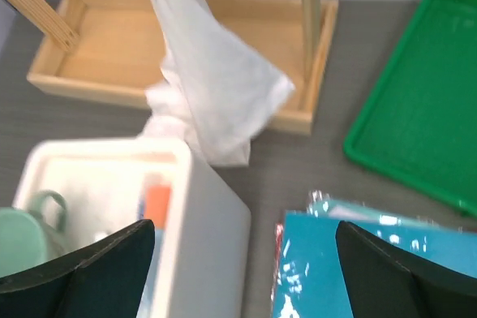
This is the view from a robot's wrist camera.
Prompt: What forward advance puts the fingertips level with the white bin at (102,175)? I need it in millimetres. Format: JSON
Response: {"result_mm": 131}

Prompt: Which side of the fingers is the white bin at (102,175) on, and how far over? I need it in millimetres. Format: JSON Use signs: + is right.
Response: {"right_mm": -145}

